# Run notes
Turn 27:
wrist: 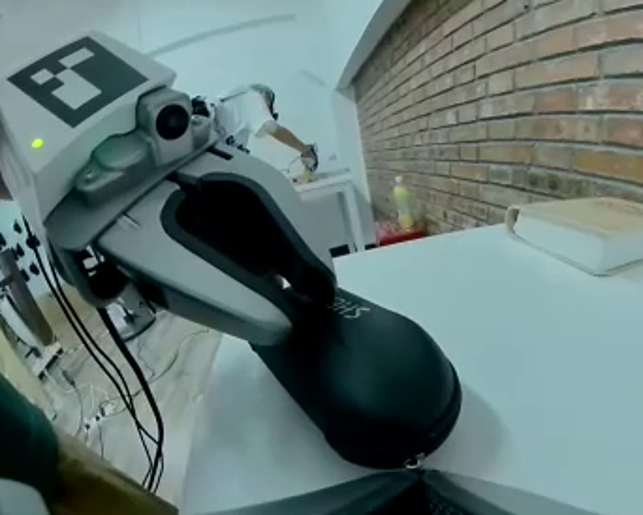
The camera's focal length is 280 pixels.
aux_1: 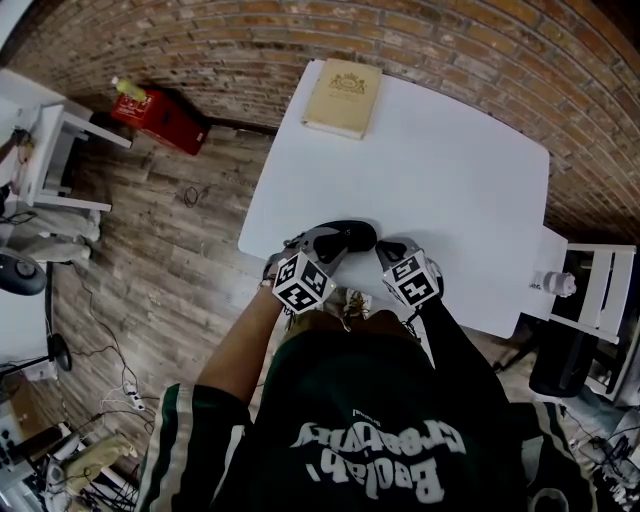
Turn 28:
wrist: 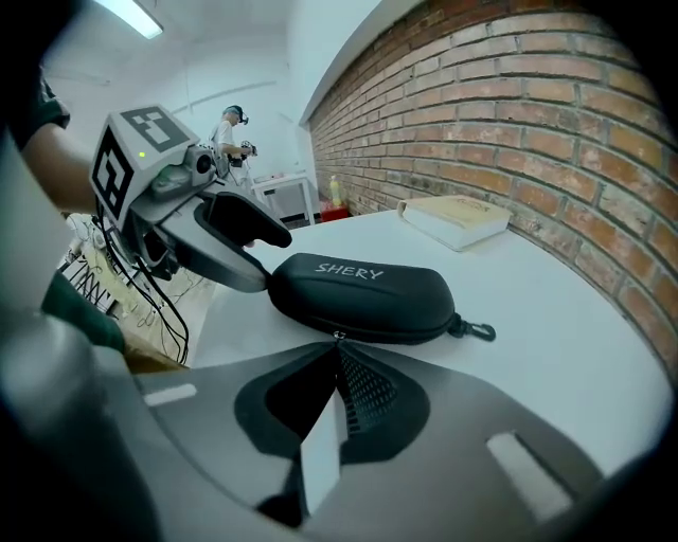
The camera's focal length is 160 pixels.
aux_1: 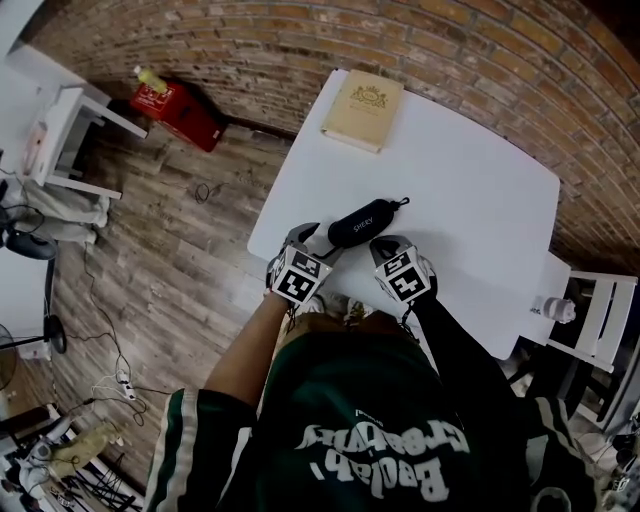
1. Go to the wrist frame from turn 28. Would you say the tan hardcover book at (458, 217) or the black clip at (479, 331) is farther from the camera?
the tan hardcover book
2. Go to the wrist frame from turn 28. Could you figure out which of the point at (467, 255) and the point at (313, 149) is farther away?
the point at (313, 149)
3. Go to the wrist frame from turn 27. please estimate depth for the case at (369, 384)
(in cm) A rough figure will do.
about 10 cm
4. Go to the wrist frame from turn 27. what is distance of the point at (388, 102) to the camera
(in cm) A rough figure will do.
about 151 cm
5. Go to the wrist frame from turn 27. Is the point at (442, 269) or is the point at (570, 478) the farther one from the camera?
the point at (442, 269)
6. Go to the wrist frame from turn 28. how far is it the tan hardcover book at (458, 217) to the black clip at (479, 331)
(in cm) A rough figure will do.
about 18 cm
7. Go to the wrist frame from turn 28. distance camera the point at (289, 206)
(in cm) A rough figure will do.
about 237 cm
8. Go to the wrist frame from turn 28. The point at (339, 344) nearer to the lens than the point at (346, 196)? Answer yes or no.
yes
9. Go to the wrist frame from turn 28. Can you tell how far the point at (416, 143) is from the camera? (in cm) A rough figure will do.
about 46 cm
